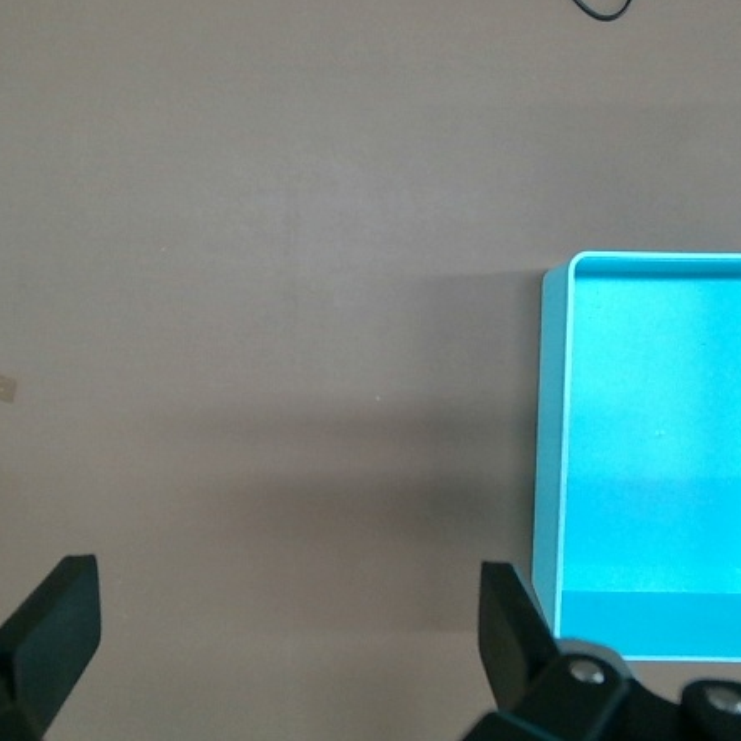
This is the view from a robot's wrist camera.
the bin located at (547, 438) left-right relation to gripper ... right
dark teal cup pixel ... dark teal cup not visible
